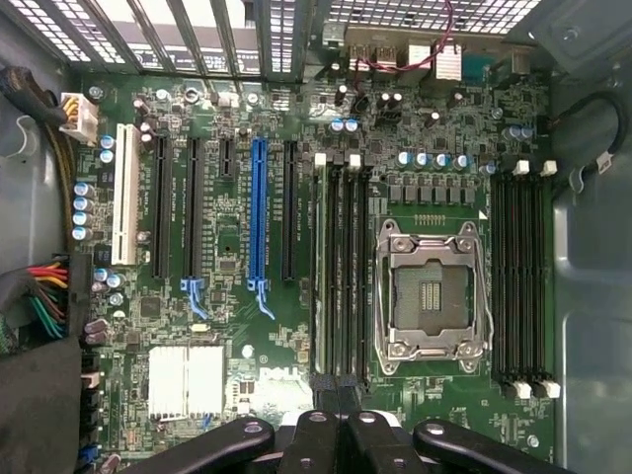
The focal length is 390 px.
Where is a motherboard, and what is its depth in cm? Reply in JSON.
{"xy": [279, 236], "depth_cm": 25.6}
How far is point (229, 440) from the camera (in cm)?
8.5
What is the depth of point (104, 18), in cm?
19.5
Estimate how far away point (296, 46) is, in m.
0.218
